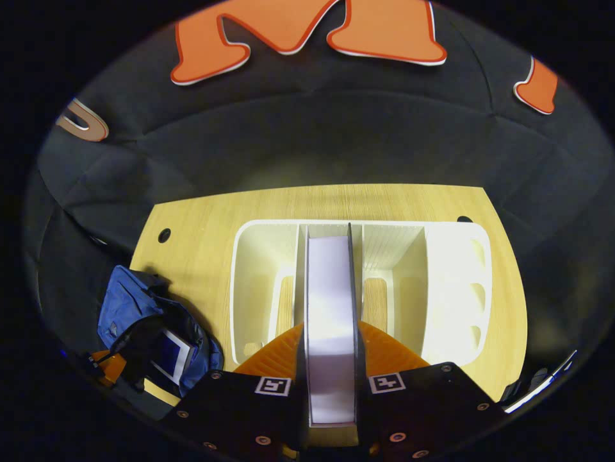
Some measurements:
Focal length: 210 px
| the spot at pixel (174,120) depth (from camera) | 26.1 cm. |
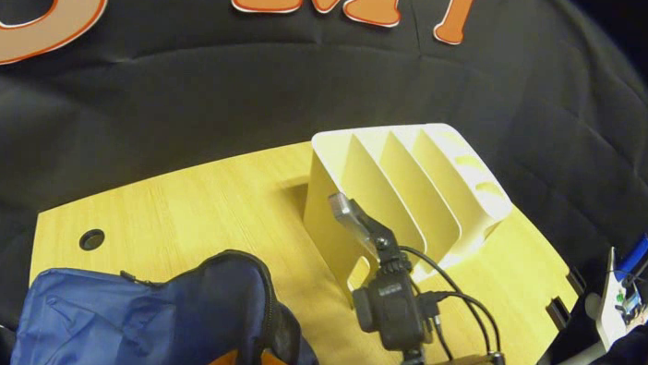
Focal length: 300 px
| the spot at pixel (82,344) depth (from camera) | 20.2 cm. |
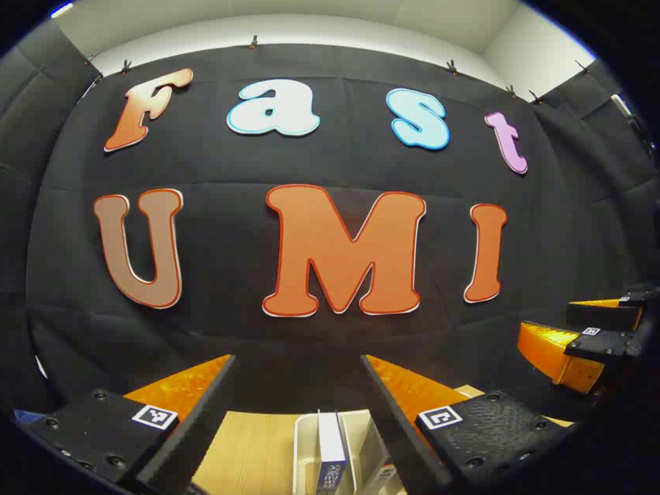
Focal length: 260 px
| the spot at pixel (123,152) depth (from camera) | 46.1 cm. |
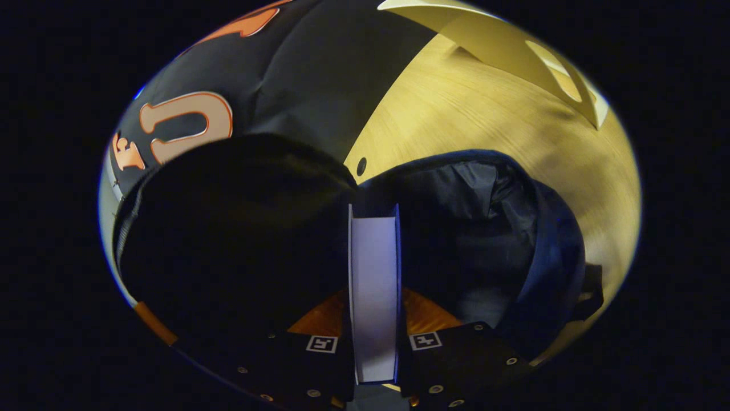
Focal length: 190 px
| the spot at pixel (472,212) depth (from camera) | 16.3 cm. |
